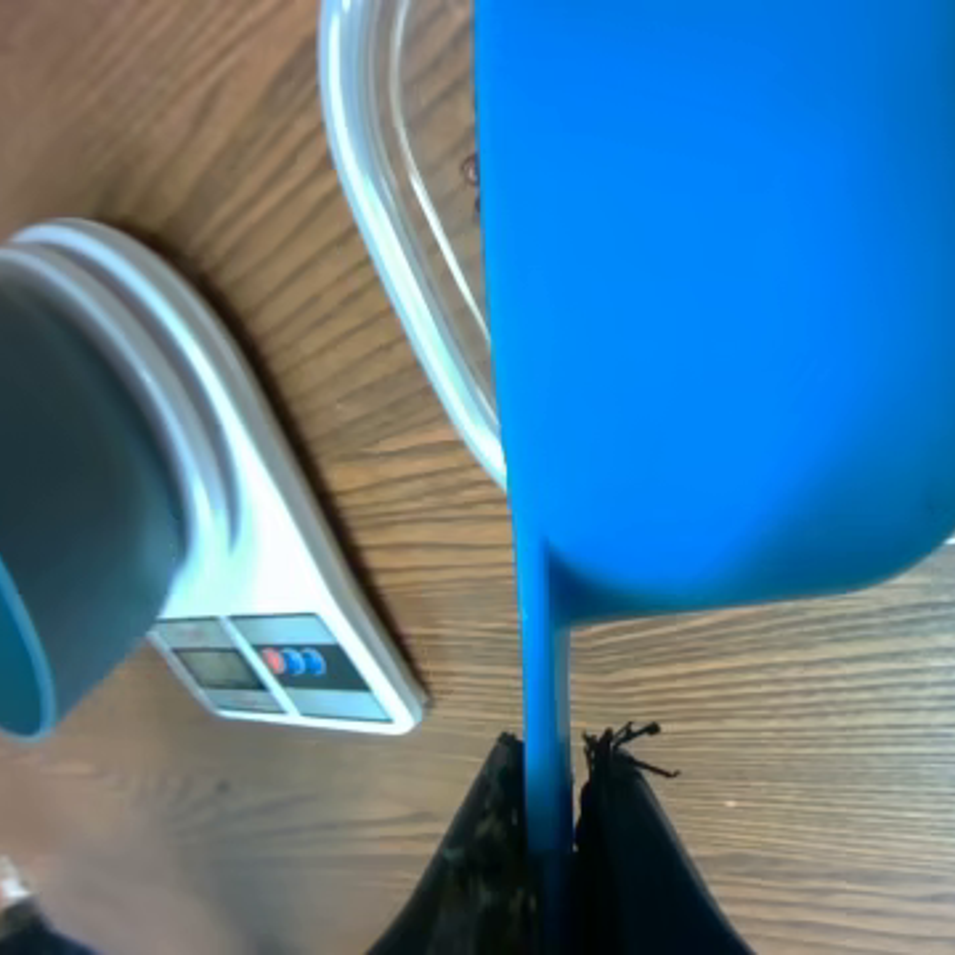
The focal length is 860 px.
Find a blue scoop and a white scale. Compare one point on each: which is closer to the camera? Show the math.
Blue scoop: at (765, 171), depth ≈ 8.0 cm
White scale: at (269, 637), depth ≈ 34.2 cm
Compare the depths: 8.0 < 34.2
Closer to the camera: blue scoop
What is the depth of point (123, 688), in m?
0.506
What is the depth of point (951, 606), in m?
0.201
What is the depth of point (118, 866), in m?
0.678
